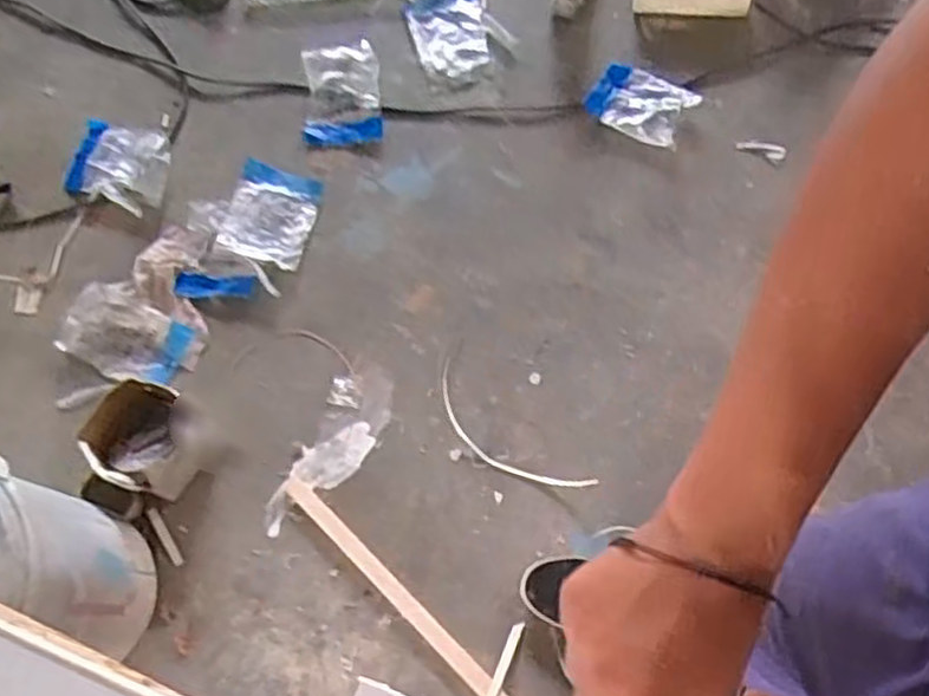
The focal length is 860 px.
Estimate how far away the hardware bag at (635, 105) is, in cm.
150.0
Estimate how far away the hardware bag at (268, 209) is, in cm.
146.5
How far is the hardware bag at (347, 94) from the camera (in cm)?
152.3
